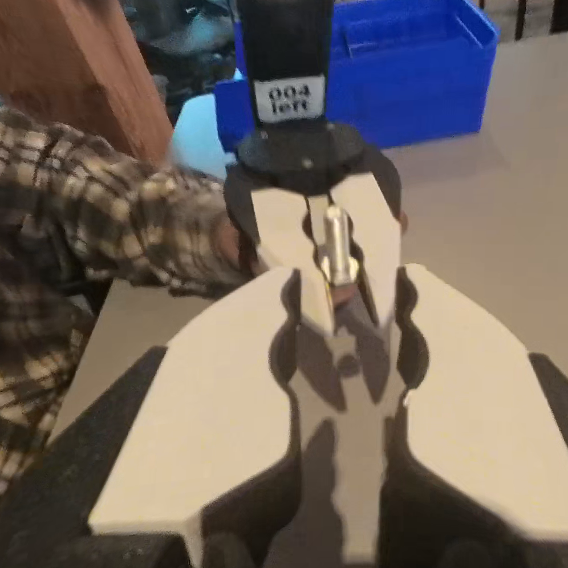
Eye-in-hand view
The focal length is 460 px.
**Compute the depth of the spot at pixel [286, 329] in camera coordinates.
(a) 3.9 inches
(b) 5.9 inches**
(a)

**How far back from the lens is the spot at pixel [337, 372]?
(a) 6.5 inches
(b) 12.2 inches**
(b)

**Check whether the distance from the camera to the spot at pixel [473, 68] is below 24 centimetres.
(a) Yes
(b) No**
(b)

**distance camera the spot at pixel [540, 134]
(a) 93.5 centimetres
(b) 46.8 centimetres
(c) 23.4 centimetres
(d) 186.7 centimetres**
(b)

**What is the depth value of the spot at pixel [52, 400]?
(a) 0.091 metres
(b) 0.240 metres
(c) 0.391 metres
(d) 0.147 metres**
(c)

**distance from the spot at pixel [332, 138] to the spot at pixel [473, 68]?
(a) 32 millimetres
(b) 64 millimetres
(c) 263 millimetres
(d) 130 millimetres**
(c)

